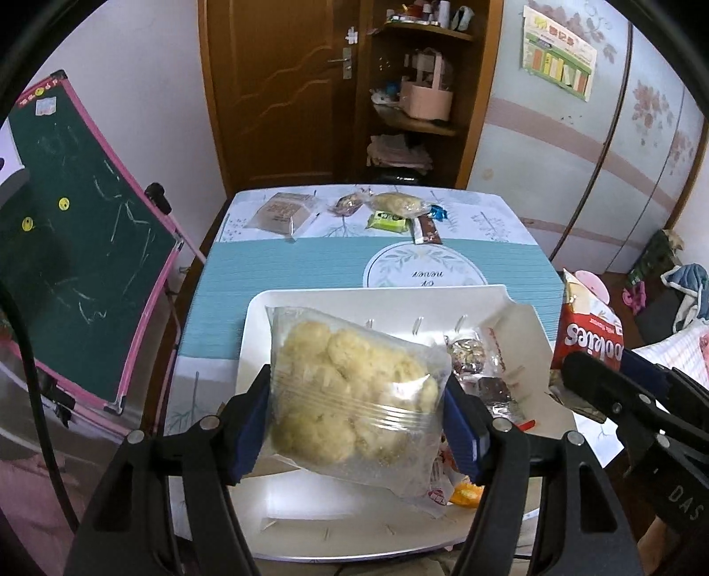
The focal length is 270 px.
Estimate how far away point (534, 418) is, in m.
0.232
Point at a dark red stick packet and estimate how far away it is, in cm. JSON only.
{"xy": [427, 232], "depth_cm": 45.3}
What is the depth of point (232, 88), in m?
1.039
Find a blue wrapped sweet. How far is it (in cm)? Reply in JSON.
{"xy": [438, 212], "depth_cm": 48.6}
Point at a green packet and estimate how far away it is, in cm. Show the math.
Position in the image: (387, 221)
Opposite edges: (368, 219), (410, 225)
Size in the image = √((410 - 368)² + (225 - 219)²) = 42 px
True size ≈ 7.4 cm
Distance = focal length × true size / size in the image = 270 × 7.4 / 42 = 47.6 cm
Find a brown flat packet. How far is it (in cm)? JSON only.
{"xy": [281, 212], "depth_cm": 42.5}
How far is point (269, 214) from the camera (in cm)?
43.2
